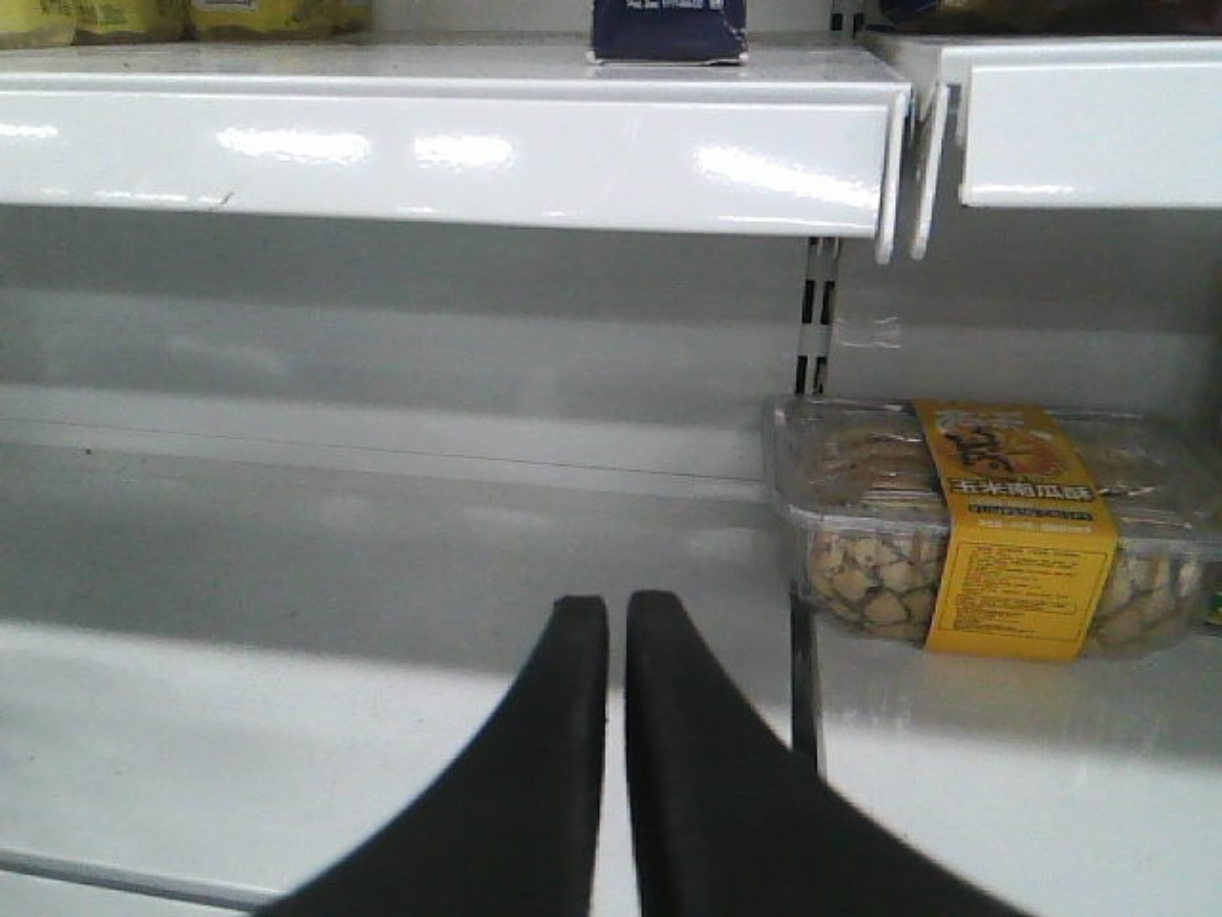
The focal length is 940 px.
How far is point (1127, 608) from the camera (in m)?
0.457
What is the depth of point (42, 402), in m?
0.733
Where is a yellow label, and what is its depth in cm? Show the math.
Position in the image: (1033, 533)
Opposite edges: (952, 532), (1112, 525)
Size in pixels = sqrt((1112 - 952)^2 + (532 - 525)^2) = 160 px
Physical size: about 7.2 cm
Distance = focal length * physical size / size in pixels = 940 * 7.2 / 160 = 42.3 cm
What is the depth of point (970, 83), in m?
0.192
